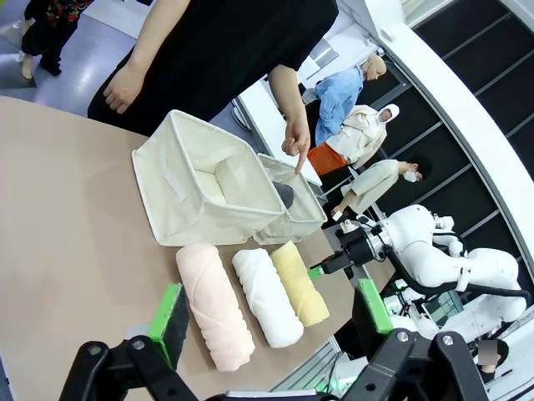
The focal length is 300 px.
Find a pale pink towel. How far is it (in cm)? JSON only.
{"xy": [210, 292], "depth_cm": 45.9}
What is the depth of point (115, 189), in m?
0.49
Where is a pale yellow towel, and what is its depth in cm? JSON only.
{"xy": [309, 304], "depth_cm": 69.5}
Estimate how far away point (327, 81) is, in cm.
187.1
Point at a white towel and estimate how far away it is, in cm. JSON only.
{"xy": [269, 304], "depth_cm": 57.0}
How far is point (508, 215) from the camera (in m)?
3.13
